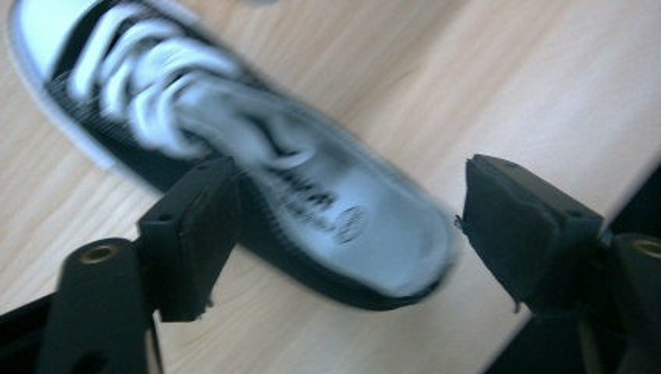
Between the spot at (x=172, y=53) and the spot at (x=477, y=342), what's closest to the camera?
The spot at (x=172, y=53).
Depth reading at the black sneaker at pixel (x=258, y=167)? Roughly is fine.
About 155 millimetres.
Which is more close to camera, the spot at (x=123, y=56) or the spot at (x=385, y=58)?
The spot at (x=123, y=56).
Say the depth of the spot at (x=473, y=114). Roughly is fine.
About 183 millimetres.
